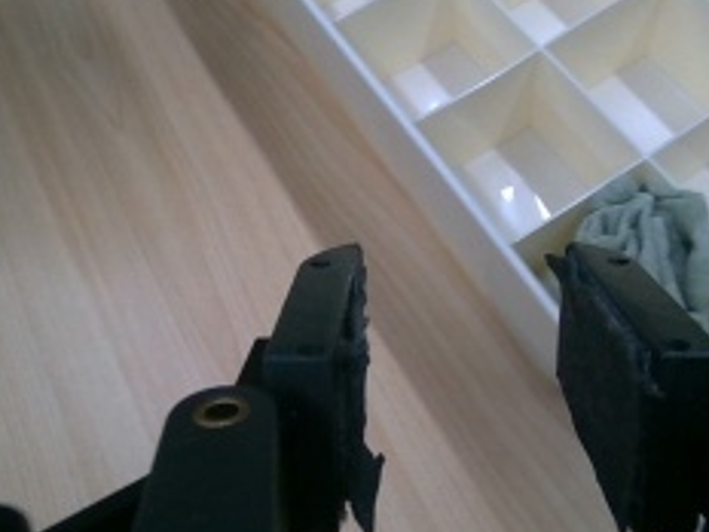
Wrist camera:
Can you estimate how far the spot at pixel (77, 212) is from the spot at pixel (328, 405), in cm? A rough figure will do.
I'd say 26 centimeters.
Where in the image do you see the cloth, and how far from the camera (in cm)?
(664, 243), 21 centimeters
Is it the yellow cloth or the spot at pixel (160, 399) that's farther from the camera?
I'd need a view that shows the yellow cloth, and this one doesn't.
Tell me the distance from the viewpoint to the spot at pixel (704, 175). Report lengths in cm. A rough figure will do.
About 26 centimeters from the camera.
